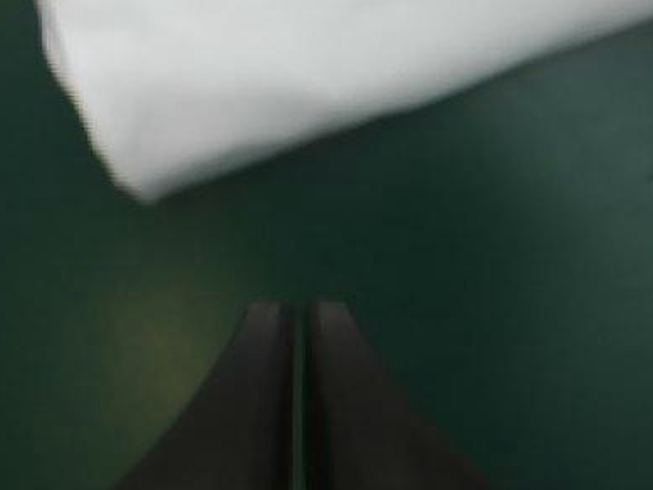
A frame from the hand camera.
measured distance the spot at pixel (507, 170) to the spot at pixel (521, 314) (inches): 1.8
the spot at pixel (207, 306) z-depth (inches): 11.0
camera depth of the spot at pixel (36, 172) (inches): 11.1
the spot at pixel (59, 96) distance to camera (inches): 10.8
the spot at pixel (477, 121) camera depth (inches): 10.1
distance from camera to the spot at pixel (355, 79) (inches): 10.0
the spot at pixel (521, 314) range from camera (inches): 10.4
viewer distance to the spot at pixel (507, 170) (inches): 10.1
